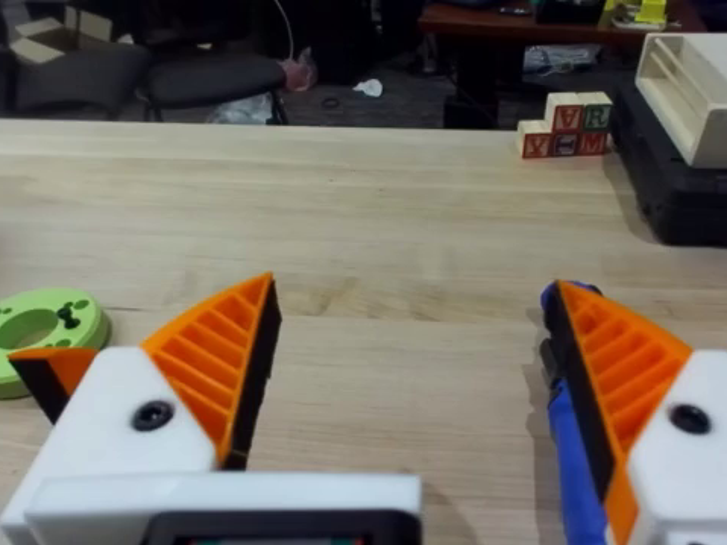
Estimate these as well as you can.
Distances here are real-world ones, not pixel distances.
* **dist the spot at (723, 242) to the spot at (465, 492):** 31.6 cm
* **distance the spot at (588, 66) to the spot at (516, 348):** 300.0 cm
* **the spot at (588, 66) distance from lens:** 290.2 cm
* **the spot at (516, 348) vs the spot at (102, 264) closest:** The spot at (516, 348)
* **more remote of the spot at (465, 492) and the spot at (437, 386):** The spot at (437, 386)
